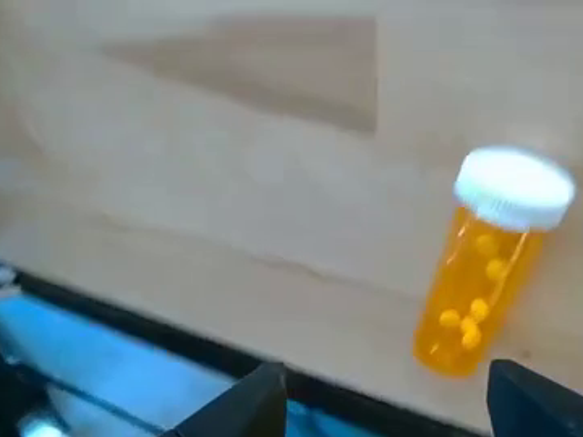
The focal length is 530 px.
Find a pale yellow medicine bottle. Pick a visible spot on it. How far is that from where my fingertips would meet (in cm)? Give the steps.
Where the fingertips would meet: pixel (396, 380), depth ≈ 10.9 cm
Pale yellow medicine bottle: pixel (514, 186), depth ≈ 12.1 cm
Forward = object depth - fingertip depth = 12.1 - 10.9 = 1.2 cm
Right of the fingertips ≈ 2.8 cm
Down from the fingertips ≈ -4.3 cm
Total distance = √(forward² + right² + down²) = √(1.2² + 2.8² + (-4.3)²) = 5.3 cm
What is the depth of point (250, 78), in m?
0.164
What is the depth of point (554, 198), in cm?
12.1
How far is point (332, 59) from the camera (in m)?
0.147
